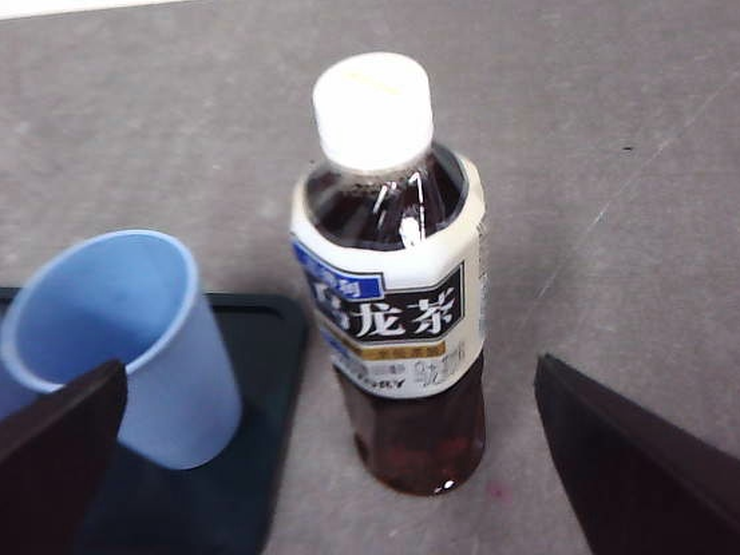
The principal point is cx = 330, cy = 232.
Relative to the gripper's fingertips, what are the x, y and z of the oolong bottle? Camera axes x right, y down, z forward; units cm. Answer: (1.8, -1.7, 4.2)
